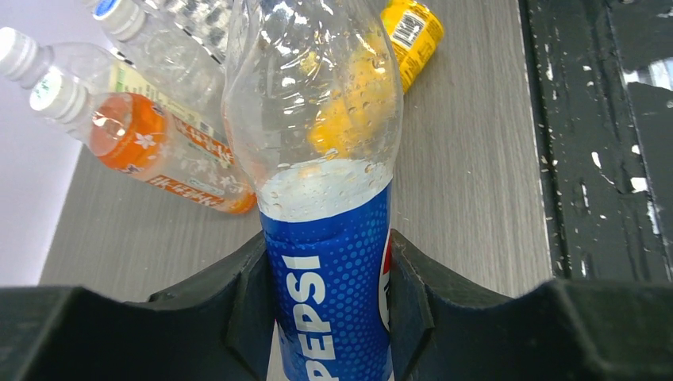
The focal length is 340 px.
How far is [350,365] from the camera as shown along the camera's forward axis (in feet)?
0.39

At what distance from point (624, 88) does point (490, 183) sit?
13.4 cm

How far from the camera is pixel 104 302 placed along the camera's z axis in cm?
4.0

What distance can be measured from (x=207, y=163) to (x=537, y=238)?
0.30 m

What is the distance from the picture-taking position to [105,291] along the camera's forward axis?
46.8 cm

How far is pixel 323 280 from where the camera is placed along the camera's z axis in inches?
4.07

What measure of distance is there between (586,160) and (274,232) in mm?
292

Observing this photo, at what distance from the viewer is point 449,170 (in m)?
0.33

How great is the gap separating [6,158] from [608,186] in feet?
2.56

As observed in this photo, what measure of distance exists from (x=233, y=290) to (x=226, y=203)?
0.988 feet

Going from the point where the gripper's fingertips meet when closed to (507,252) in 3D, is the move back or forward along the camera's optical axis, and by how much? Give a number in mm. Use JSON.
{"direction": "forward", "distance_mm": 137}

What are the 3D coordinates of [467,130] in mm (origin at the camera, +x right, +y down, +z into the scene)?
(127, -59, 333)

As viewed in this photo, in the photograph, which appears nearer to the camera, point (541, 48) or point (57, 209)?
point (541, 48)

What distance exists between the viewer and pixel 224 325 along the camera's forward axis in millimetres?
73

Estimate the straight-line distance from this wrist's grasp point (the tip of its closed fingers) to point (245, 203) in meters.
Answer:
0.26

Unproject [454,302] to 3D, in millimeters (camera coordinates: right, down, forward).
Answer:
(22, 21, 64)

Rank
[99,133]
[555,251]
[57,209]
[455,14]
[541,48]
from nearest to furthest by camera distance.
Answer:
[99,133], [555,251], [541,48], [455,14], [57,209]

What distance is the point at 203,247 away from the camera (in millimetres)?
421

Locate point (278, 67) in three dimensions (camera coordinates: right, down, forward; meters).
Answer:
(-0.015, -0.031, 0.085)

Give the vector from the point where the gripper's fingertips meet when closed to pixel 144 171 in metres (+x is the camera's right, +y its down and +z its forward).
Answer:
(-0.155, -0.035, 0.131)

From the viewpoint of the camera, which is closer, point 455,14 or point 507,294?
point 507,294

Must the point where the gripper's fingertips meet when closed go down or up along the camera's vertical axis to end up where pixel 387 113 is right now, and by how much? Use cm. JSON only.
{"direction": "up", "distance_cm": 4.0}

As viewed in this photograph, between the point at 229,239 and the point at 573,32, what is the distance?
1.368 ft

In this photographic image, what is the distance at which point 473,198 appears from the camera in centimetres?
31.1

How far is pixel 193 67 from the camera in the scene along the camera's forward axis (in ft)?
1.00

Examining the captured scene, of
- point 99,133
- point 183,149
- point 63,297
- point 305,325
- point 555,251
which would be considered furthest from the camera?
point 183,149

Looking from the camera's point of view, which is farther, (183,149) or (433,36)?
(433,36)
